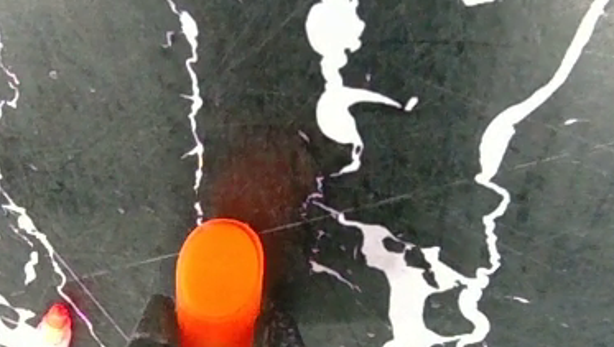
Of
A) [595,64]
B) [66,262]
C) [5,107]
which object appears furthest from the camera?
[66,262]

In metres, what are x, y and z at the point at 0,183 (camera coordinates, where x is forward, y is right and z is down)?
(0.143, -0.063, 0.002)

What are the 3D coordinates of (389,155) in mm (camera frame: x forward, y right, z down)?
(120, 13, -3)

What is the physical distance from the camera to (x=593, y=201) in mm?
118

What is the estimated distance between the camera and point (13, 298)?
0.166m

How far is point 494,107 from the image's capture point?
0.111 metres

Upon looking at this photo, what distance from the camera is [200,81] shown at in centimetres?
11.9

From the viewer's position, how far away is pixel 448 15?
10.4 centimetres

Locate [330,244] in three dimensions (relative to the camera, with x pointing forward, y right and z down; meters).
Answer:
(0.135, 0.004, 0.013)

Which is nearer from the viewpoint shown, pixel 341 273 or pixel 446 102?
pixel 446 102

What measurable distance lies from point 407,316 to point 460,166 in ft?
0.124

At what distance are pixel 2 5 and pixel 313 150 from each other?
0.057m

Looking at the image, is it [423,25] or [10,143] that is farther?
[10,143]

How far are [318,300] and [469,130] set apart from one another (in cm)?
5.0

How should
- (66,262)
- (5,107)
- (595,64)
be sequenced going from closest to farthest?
(595,64) < (5,107) < (66,262)

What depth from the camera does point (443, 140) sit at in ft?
0.382

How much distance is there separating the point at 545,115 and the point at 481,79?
11mm

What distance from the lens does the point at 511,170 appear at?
0.117 metres

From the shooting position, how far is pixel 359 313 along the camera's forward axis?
14.4 cm

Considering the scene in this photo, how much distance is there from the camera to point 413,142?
118 mm

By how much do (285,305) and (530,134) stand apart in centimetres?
6.2

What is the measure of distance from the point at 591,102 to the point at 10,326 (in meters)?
0.142

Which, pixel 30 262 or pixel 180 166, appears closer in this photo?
pixel 180 166
